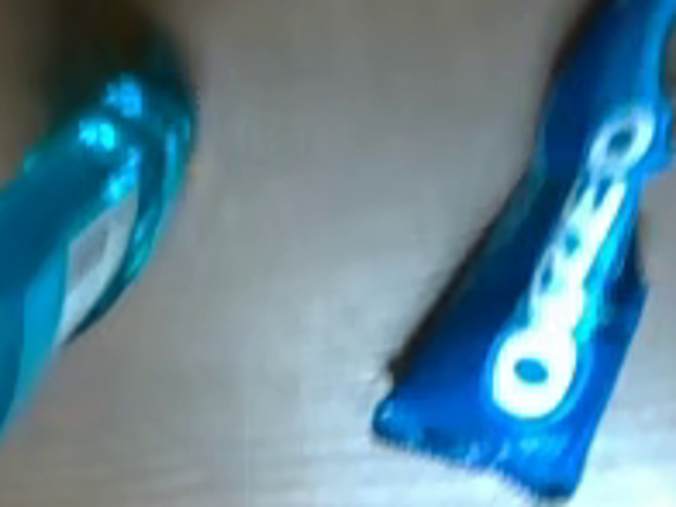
pixel 170,350 behind pixel 608,56 (depth) - 0.072 m
pixel 256,112 distance from viewpoint - 0.311 m
line length pixel 256,112 to pixel 608,56 - 0.096 m
real distance pixel 539,363 to pixel 350,460 - 0.084 m
camera depth of pixel 122,384 - 0.346 m
distance from camera to pixel 350,460 - 0.344 m
